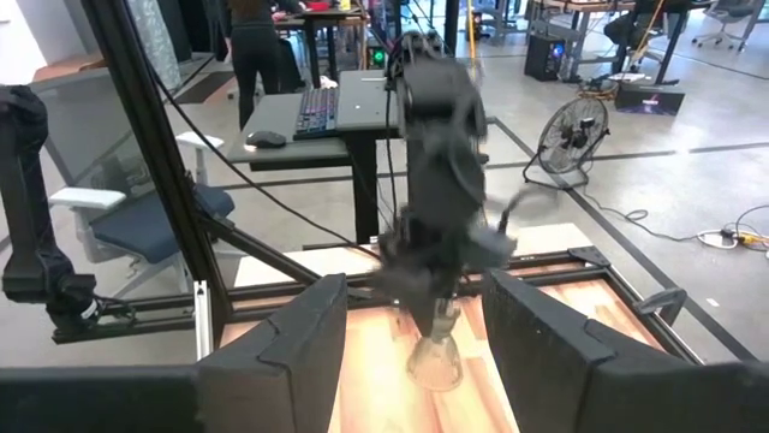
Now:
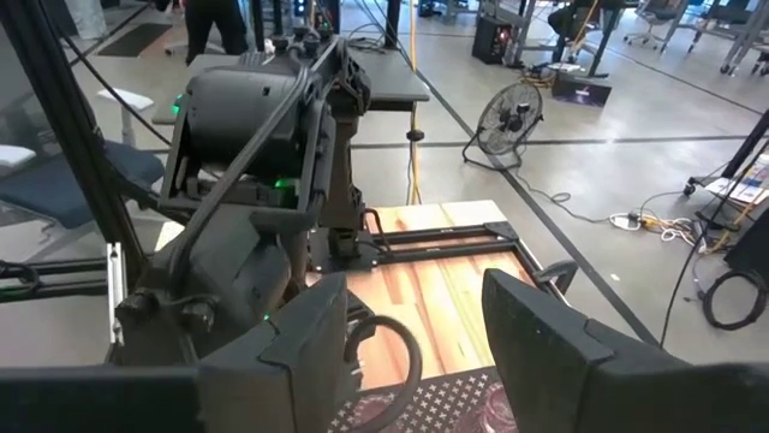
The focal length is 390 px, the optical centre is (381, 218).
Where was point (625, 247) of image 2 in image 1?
[721, 267]
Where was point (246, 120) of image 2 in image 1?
moved
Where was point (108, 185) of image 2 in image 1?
[197, 225]
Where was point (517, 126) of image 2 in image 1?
[581, 143]
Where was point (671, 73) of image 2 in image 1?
[753, 73]
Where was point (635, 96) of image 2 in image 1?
[712, 101]
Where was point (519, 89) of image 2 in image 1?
[581, 104]
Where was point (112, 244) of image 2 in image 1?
[198, 282]
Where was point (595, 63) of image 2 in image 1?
[662, 70]
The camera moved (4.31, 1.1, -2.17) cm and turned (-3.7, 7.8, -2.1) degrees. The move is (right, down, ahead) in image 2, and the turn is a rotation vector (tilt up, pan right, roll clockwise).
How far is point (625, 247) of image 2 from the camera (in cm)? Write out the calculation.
Match in image 1: (721, 267)
Lens distortion: small
Without the rotation = (721, 267) rotated by (3.7, -7.8, 2.1) degrees = (634, 248)
Disparity in x = 634 - 625 = 9 px, too small to triangulate
Depth by eye ≈ 226.0 cm
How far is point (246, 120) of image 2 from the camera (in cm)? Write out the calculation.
Match in image 1: it moved, so can't triangulate
Depth by eye ≈ 19.8 cm
